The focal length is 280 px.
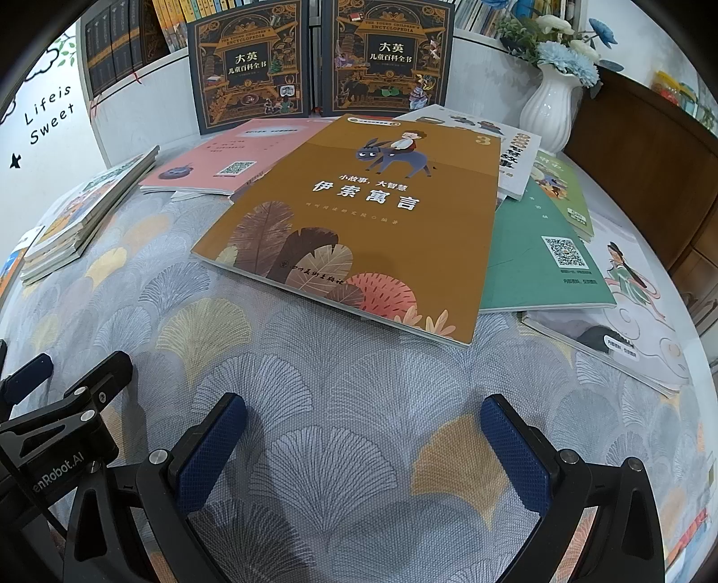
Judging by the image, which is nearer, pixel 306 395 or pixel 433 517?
pixel 433 517

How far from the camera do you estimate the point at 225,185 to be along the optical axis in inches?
7.45

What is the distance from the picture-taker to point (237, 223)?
15.5 centimetres

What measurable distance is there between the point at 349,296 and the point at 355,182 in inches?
3.66

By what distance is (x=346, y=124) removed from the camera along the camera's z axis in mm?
225

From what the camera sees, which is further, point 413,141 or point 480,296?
point 413,141

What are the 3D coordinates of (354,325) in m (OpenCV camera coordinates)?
(-0.004, 0.003, 0.129)

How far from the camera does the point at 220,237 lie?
0.492 feet

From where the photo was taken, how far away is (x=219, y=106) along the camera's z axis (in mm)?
306

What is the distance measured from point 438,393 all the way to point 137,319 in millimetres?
172

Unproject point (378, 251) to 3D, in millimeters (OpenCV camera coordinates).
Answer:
(8, -34, 135)

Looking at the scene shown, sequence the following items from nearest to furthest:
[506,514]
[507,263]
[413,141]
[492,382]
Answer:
[506,514], [492,382], [507,263], [413,141]

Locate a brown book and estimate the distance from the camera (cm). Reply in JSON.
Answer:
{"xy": [359, 224], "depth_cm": 14.6}

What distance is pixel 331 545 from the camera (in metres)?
0.077

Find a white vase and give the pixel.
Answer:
[552,108]

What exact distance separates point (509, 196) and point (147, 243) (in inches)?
11.17

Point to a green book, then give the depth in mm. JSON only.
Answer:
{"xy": [538, 260], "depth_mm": 140}

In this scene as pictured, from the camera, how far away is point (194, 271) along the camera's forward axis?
0.485 feet

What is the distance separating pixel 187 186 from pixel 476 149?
0.841ft

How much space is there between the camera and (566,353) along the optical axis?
0.120 meters
